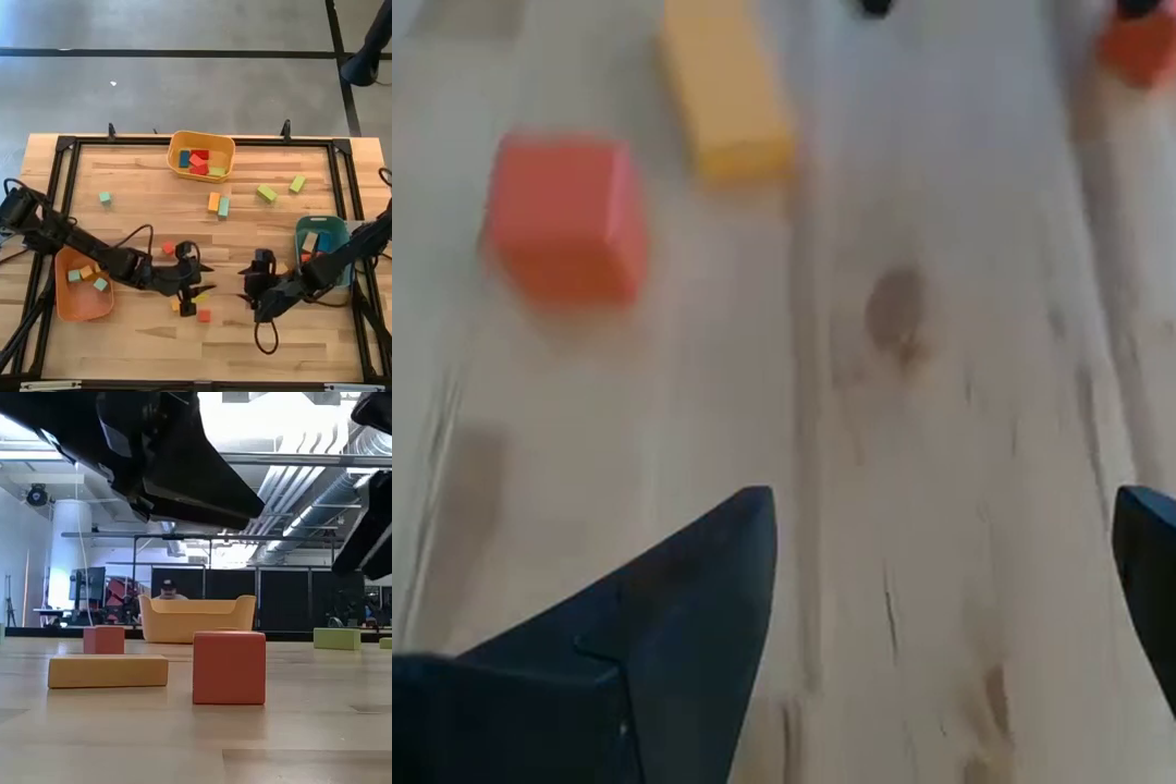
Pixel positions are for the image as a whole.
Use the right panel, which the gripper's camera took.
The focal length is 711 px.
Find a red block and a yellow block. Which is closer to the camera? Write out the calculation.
Red block: at (565, 216), depth ≈ 16.3 cm
Yellow block: at (726, 90), depth ≈ 20.7 cm
Comparison: 16.3 < 20.7
Answer: red block
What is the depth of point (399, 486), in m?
0.16
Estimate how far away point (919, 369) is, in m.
0.20
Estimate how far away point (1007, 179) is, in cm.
23.3
